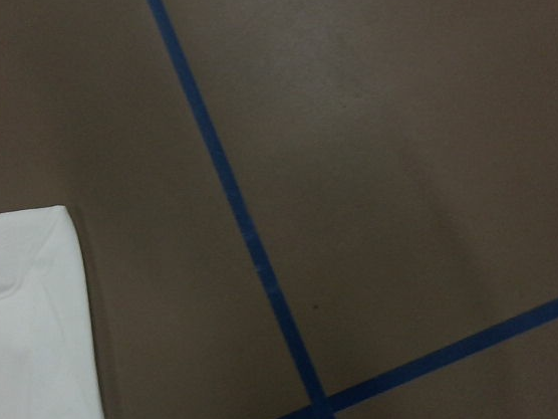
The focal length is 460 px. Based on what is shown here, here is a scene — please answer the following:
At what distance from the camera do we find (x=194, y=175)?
1.044 feet

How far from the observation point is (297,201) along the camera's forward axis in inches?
11.93

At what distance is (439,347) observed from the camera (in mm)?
275

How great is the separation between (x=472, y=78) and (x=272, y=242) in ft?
0.537

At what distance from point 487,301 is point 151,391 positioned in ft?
0.716

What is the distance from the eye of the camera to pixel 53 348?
0.314 metres

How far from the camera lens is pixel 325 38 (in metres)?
0.316

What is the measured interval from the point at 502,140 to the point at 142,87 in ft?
0.802

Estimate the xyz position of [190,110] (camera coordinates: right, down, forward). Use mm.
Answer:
(-62, -70, 326)

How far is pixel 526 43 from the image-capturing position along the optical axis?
0.292 metres

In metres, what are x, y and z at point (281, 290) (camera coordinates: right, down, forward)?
(0.002, 0.052, 0.296)

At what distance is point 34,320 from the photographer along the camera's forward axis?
1.049 feet

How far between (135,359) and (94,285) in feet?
0.191

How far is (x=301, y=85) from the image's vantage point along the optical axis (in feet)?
1.031

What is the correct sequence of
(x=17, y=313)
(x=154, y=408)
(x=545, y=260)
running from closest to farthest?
(x=545, y=260) < (x=154, y=408) < (x=17, y=313)

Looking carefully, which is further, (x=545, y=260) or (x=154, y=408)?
(x=154, y=408)

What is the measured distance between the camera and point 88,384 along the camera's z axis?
305mm

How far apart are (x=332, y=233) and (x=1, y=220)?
0.241m

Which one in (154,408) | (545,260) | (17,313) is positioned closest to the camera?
(545,260)

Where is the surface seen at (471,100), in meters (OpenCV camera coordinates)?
(0.120, -0.068, 0.293)

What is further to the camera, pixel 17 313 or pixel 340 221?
pixel 17 313

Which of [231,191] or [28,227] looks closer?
[231,191]

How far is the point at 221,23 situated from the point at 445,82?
0.159 meters
